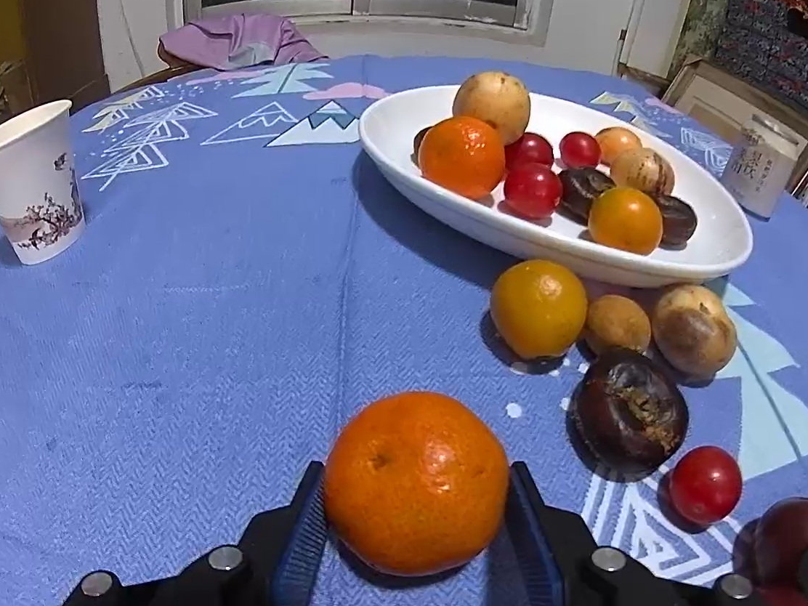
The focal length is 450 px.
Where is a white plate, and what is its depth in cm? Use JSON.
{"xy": [720, 244], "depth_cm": 22.6}
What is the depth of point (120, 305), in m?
0.173
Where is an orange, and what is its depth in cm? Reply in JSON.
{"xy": [417, 477], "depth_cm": 9.4}
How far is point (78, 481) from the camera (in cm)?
11.8
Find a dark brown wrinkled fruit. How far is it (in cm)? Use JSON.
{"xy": [631, 418], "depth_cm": 13.5}
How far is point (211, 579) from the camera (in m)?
0.068
